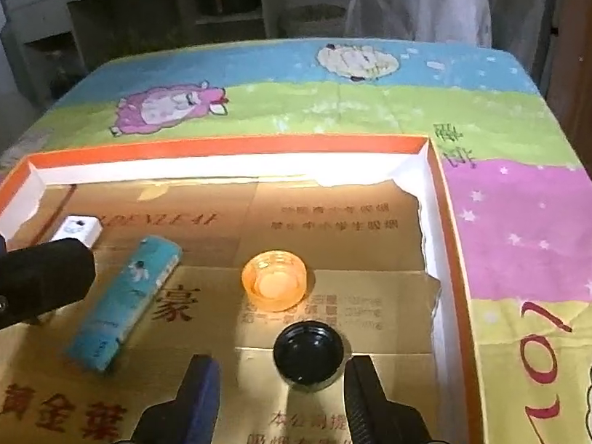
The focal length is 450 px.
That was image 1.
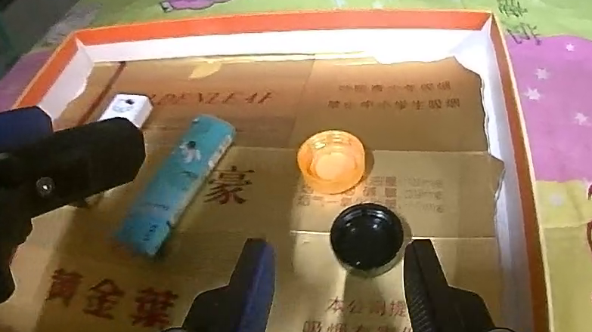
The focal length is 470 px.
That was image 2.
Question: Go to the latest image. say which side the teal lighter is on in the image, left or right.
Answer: left

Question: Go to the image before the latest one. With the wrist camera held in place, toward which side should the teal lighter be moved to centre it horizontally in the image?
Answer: right

